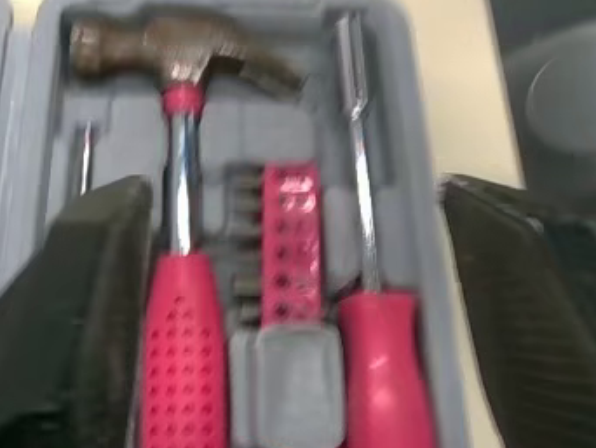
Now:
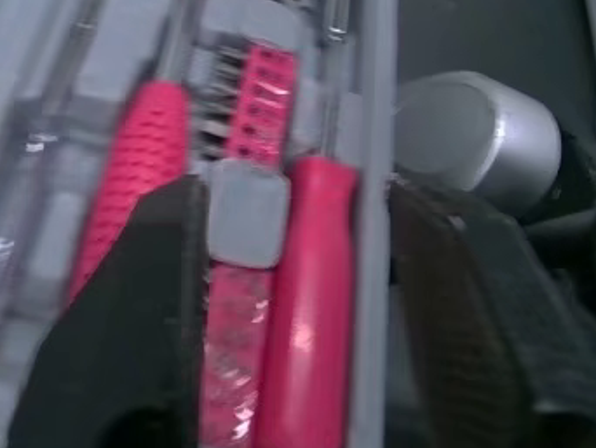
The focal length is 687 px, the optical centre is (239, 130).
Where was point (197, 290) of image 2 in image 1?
on the gripper
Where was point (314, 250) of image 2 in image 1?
[380, 416]
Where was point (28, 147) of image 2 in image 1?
hidden
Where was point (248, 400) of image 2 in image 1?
out of view
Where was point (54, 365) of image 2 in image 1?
on the gripper
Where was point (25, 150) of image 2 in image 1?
hidden
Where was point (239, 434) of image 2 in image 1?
out of view
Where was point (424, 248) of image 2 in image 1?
on the gripper
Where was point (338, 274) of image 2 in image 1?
[413, 436]
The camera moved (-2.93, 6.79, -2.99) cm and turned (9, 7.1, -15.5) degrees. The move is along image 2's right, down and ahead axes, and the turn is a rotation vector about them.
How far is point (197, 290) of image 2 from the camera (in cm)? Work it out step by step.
In image 1: it moves with the camera, so can't triangulate
Estimated depth ≈ 7.2 cm
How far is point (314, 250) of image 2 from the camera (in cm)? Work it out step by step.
In image 1: (380, 416)
Lens distortion: small
Without the rotation = (380, 416) rotated by (-9, -7.1, 15.5) degrees = (200, 566)
Disparity in y = 566 - 250 = 316 px
Pixels from centre = 566 - 130 = 436 px
Depth = (focal length × move down - pixels from centre × move ahead) / disparity = (687 × 6.79 - 436 × (-2.99)) / 316 = (4664.73 - (-1303.64)) / 316 = 5968.37 / 316 = 18.9 cm
